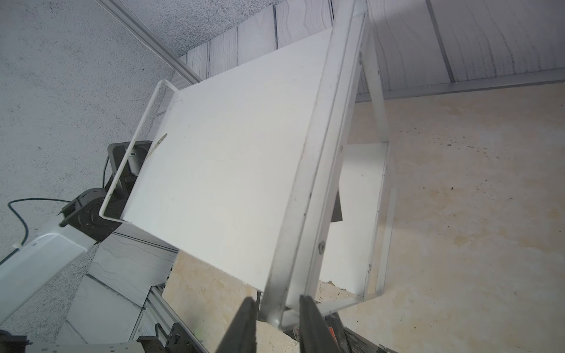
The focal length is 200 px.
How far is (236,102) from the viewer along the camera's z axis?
19.4 centimetres

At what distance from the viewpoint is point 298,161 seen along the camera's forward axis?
0.423 feet

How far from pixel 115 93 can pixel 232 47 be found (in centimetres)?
35.9

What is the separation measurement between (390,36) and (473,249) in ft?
1.26

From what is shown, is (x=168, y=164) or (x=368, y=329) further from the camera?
(x=368, y=329)

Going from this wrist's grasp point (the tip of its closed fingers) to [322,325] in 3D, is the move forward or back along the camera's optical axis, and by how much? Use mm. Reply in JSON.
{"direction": "back", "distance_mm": 23}

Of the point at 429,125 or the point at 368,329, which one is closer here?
the point at 368,329

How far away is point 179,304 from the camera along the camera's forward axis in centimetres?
63.8

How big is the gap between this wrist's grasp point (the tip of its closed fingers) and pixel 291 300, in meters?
0.008

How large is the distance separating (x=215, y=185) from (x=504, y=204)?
0.43 m

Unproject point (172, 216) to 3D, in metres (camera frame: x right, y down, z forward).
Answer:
(-0.100, 0.026, 0.188)

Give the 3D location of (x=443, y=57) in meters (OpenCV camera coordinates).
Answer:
(0.322, -0.238, 0.387)

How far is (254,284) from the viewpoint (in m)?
0.12

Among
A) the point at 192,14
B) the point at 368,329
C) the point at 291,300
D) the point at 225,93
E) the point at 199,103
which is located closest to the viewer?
the point at 291,300

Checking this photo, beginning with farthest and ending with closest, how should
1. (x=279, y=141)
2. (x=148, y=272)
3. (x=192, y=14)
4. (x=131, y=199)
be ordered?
(x=148, y=272) → (x=192, y=14) → (x=131, y=199) → (x=279, y=141)

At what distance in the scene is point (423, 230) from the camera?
35.4 centimetres

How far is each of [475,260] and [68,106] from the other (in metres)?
0.91

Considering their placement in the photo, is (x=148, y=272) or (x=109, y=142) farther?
(x=148, y=272)

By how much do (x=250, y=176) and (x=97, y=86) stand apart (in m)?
0.66

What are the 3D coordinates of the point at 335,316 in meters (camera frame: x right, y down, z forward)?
(0.110, 0.233, 0.383)

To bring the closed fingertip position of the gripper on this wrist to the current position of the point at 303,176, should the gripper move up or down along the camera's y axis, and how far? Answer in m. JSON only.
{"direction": "up", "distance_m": 0.056}

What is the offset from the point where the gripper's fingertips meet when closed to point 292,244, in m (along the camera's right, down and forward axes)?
(0.007, -0.022, 0.013)

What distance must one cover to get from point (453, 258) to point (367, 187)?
0.20 m

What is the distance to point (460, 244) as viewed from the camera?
321 millimetres

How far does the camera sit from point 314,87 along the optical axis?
14.3 centimetres

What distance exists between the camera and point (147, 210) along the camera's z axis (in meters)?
0.22

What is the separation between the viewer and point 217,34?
1.727 feet
